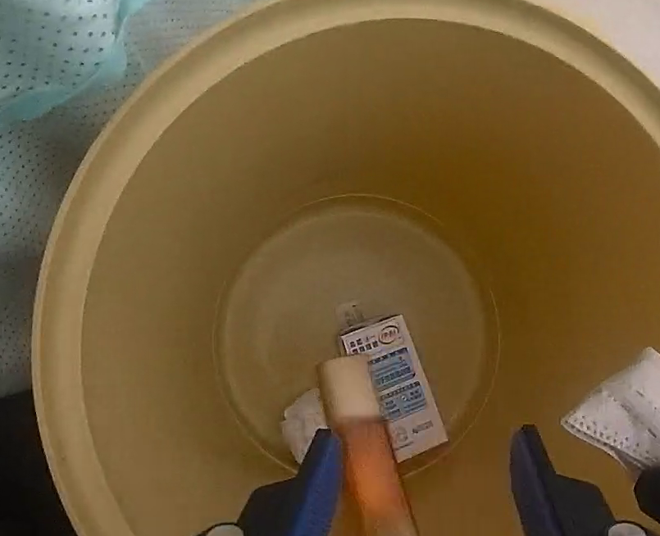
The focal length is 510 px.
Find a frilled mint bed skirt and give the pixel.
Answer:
(14, 16)

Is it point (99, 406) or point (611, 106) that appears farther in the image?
point (611, 106)

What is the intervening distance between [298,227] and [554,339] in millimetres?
207

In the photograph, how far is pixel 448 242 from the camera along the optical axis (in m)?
0.398

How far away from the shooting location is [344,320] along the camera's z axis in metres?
0.388

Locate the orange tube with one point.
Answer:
(379,475)

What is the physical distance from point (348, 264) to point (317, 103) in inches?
7.75

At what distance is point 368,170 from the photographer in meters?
0.328

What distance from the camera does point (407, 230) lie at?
39.9cm

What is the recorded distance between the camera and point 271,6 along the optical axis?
0.148 meters

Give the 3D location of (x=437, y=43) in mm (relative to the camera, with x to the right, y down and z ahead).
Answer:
(37, -86, 176)

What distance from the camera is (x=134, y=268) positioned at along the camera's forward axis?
0.181 meters

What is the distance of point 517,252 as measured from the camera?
0.333 m

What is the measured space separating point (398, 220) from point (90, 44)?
1.029 ft

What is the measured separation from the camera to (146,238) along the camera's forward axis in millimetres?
183

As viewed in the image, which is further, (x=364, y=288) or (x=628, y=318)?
(x=364, y=288)

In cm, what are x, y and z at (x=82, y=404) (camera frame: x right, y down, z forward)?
(-7.9, 4.0, 14.1)

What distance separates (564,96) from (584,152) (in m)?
0.038

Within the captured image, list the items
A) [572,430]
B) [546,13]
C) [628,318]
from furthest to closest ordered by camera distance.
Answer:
[628,318]
[546,13]
[572,430]

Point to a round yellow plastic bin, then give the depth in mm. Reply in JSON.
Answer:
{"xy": [575, 125], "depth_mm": 201}
